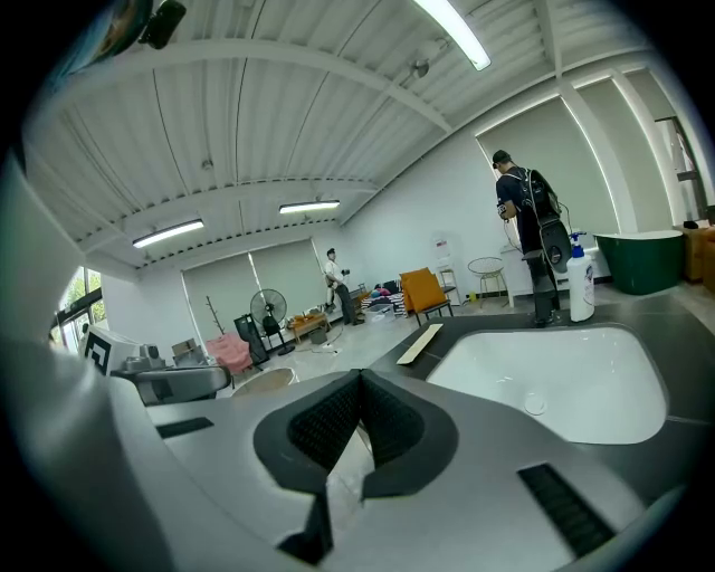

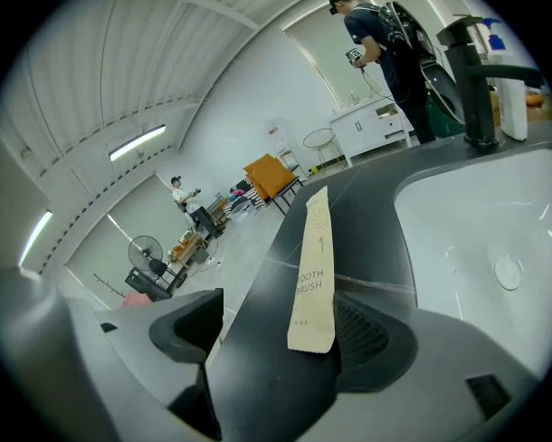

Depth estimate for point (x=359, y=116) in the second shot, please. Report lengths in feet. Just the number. 4.6
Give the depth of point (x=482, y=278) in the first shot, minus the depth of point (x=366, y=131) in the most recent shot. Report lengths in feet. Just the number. 2.7
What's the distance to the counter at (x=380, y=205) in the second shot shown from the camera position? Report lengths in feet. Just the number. 0.6
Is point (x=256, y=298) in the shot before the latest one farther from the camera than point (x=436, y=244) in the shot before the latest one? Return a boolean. true
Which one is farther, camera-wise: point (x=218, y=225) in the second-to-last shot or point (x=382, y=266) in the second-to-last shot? point (x=382, y=266) in the second-to-last shot
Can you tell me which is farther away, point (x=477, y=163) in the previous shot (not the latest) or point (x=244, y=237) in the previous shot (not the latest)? point (x=244, y=237) in the previous shot (not the latest)
